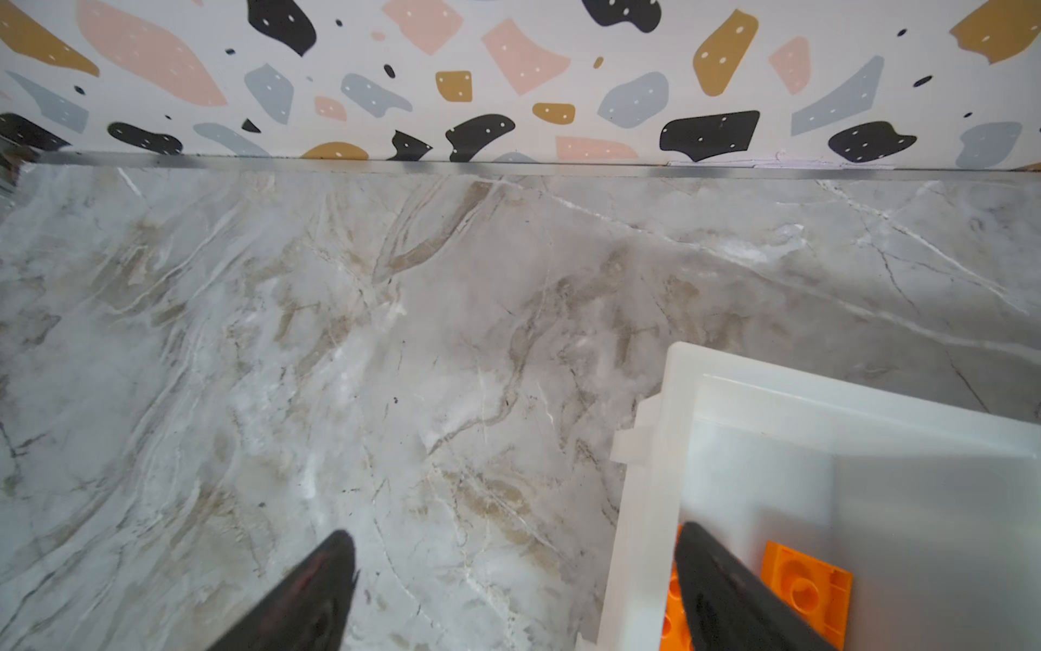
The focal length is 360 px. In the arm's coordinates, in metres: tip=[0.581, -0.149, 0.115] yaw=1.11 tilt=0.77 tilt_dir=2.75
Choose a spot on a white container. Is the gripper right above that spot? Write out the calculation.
White container: at (894, 484)
Spot straight below the gripper: (522, 509)
Error right in the picture ≈ 0.157 m
Error up in the picture ≈ 0.013 m
Picture right, in the arm's axes = (cos(yaw), sin(yaw)) = (cos(1.11), sin(1.11)) = (0.445, 0.896)
Picture up, in the arm's axes = (-sin(yaw), cos(yaw)) = (-0.896, 0.445)
Move = error right × picture right + error up × picture up = 0.157 × (0.445, 0.896) + 0.013 × (-0.896, 0.445) = (0.058, 0.146) m
Goal = tip + move = (0.581, -0.149) + (0.058, 0.146) = (0.639, -0.003) m
Distance to move = √(0.058² + 0.146²) = 0.157 m
Lined up (within 0.02 m)? 0.157 ≥ 0.02, so no
